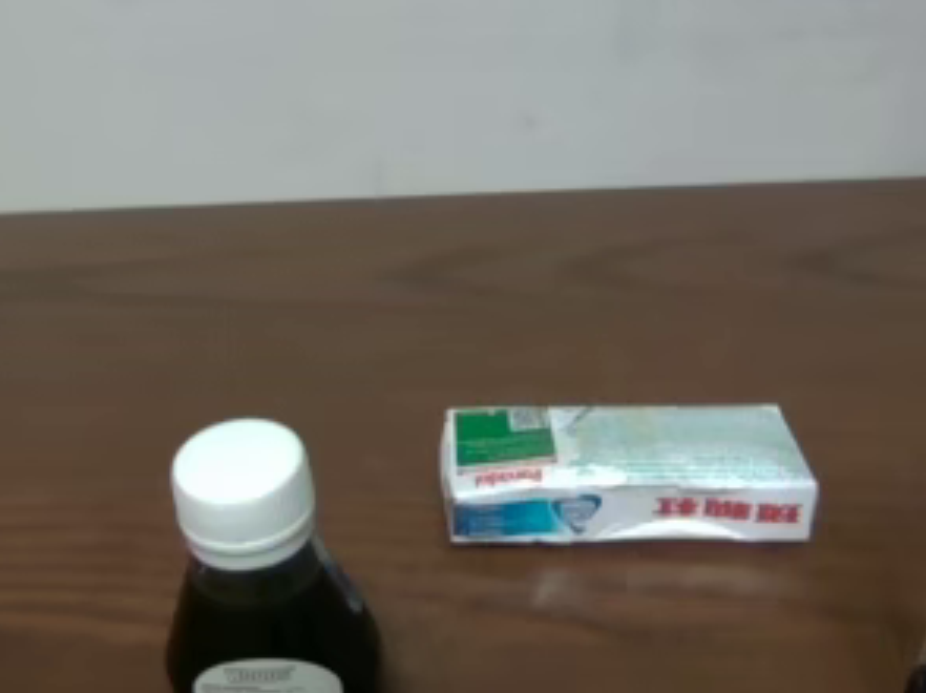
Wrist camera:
Q1. Judging by the image, how wide do you think the box at pixel column 568, row 474 is?
A1. roughly 4.6 cm

Q2. What is the true length of the box at pixel column 568, row 474, not its size in pixels?
A2. roughly 12.0 cm

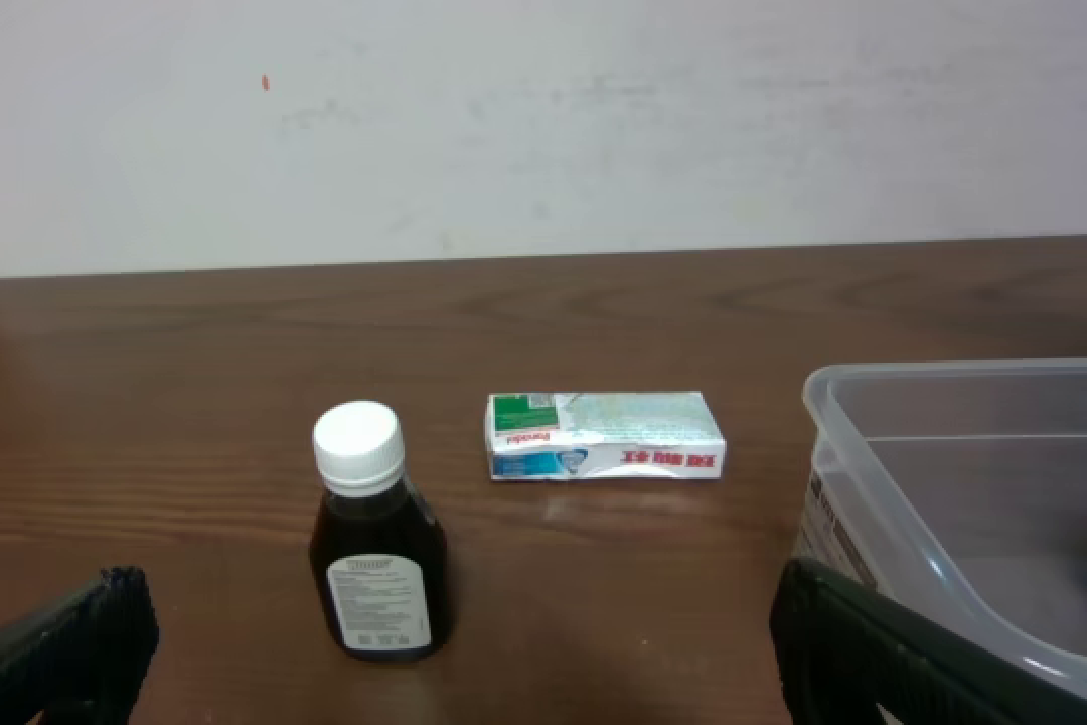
Q3. Judging by the image, how wide do you think the bottle is?
A3. roughly 4.7 cm

